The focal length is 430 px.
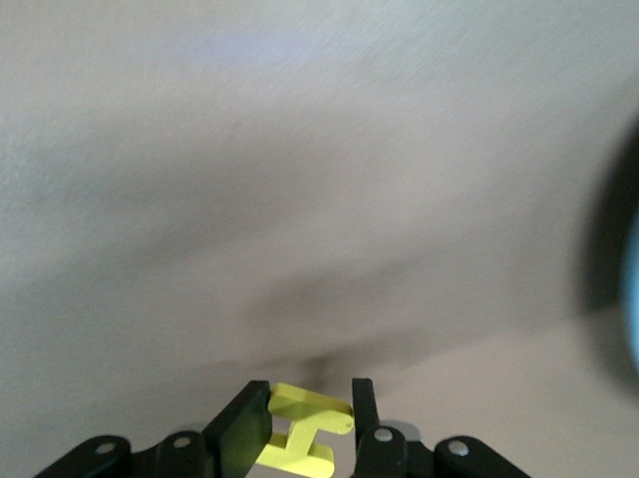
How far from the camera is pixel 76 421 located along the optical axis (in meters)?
0.176

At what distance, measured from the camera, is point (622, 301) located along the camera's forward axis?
0.182 m

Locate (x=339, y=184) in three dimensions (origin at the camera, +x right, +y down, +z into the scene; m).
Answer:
(0.008, -0.020, 0.155)

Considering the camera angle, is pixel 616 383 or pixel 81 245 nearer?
pixel 81 245

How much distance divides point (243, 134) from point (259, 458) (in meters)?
0.112

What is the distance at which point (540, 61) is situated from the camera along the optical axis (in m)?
0.148

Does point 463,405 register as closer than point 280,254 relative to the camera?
No

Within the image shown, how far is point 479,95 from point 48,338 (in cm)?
18.3

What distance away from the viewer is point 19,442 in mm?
177

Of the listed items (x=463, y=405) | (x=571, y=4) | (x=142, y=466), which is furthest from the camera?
(x=463, y=405)

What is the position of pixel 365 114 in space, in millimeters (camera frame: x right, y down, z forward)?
(16, -43, 148)

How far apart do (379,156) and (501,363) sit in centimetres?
11.0

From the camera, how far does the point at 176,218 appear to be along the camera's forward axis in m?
0.154

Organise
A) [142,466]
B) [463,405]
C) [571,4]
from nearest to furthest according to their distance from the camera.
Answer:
[142,466] < [571,4] < [463,405]

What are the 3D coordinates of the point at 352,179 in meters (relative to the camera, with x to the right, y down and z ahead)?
(0.012, -0.022, 0.155)

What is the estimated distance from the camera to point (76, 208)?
0.150 metres

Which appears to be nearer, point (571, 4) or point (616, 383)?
point (571, 4)

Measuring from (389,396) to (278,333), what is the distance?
0.059m

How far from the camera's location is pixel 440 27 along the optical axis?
14.2 centimetres

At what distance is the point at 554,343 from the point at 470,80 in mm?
121

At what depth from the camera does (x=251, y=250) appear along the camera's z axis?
160 mm

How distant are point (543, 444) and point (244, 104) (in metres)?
0.209

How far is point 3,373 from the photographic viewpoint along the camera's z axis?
167 millimetres
